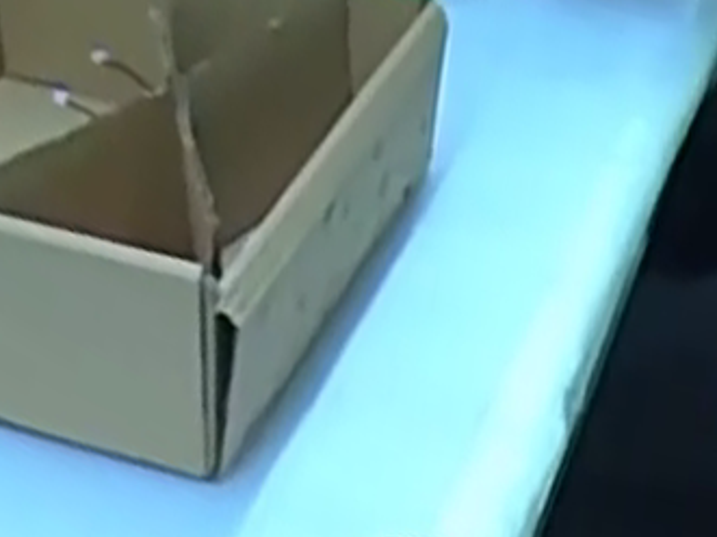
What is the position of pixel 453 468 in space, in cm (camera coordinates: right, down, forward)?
(2.8, 5.9, 48.7)

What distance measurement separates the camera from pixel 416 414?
1.632ft

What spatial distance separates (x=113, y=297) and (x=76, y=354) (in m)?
0.029

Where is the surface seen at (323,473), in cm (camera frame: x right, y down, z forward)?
(-1.0, 5.9, 47.9)

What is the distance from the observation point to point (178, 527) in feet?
1.528

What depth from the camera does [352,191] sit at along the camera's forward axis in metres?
0.516

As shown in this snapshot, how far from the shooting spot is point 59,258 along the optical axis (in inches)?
17.53

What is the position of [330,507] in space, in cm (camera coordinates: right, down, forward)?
(-0.8, 6.8, 47.1)

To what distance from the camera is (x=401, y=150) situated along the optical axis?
55.9 centimetres

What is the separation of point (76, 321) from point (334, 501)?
0.089 m

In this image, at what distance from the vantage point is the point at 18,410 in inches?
19.18

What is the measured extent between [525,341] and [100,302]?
15.1cm

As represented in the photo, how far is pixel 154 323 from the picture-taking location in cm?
44.8

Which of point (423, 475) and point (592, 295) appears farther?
point (592, 295)

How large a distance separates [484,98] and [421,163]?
0.273 feet

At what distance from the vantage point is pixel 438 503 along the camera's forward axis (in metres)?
0.477

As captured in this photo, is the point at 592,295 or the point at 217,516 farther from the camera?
the point at 592,295

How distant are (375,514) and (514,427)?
0.056 metres

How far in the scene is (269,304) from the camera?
0.465 metres

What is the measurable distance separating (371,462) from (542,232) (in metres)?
0.139
